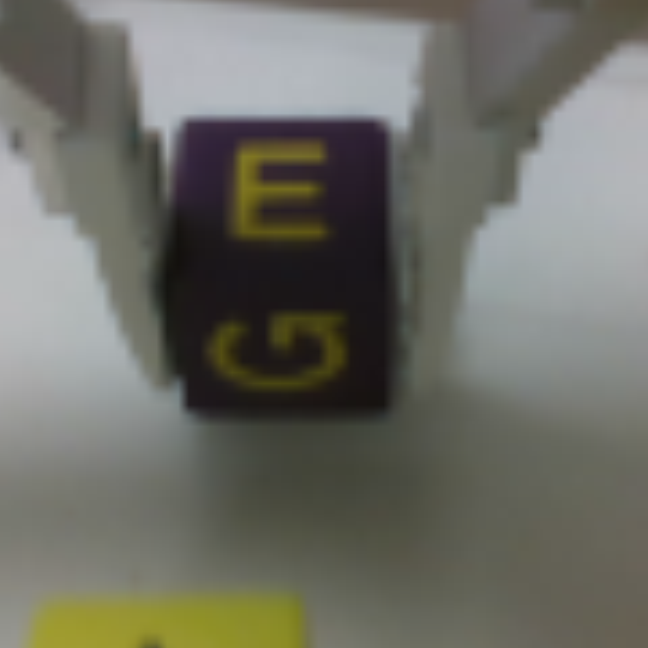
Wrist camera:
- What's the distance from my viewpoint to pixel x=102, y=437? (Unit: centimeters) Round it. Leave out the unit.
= 17
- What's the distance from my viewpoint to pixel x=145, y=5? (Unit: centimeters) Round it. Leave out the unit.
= 25
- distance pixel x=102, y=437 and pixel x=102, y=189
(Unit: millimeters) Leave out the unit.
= 42
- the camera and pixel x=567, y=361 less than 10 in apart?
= Yes.
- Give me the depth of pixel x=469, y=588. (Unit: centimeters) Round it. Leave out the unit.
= 15
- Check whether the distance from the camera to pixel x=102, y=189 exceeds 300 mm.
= No.
